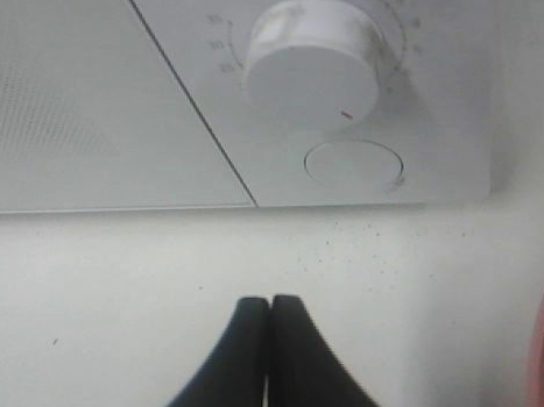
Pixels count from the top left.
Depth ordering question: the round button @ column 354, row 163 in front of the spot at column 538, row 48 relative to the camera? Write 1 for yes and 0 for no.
1
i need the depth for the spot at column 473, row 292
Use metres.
~0.216 metres
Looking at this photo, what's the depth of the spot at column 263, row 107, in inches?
~6.0 inches
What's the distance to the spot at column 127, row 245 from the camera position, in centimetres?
~26.7 centimetres
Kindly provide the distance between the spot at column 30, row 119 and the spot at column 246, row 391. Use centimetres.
~15.2 centimetres
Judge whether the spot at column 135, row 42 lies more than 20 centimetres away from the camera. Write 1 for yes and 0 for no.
0
